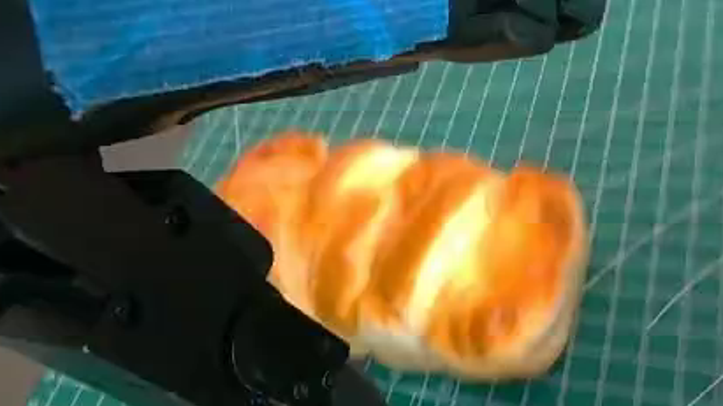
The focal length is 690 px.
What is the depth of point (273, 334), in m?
0.094
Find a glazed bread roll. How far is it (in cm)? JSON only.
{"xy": [442, 262], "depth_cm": 16.8}
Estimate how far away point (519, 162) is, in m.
0.232
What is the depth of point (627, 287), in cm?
19.4
